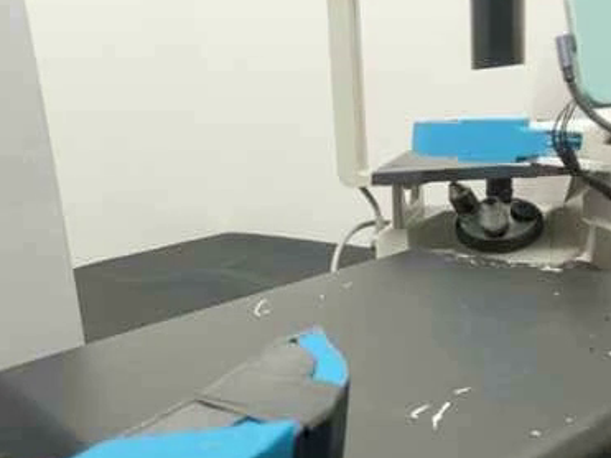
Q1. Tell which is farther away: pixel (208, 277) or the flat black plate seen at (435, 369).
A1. pixel (208, 277)

